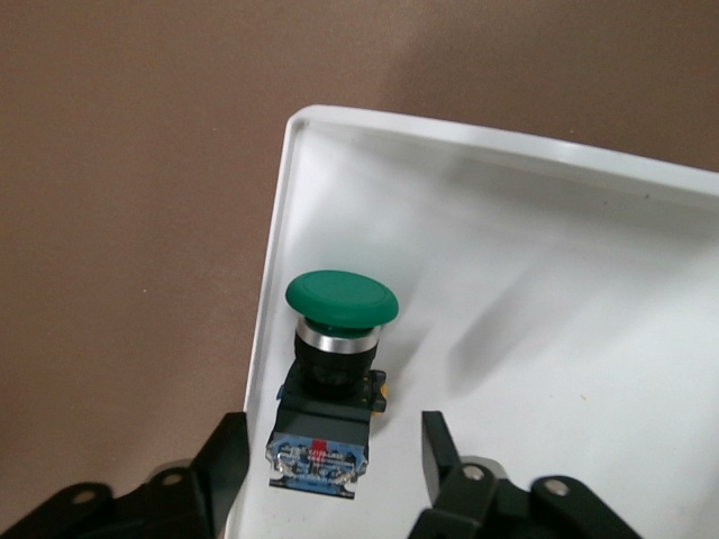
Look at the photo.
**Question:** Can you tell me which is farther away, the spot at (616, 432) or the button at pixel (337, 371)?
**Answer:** the spot at (616, 432)

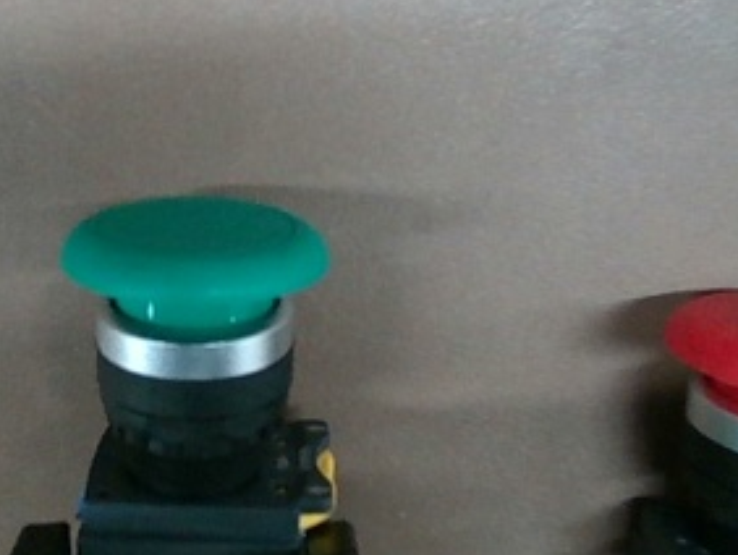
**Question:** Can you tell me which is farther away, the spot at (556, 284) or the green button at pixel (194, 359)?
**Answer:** the spot at (556, 284)

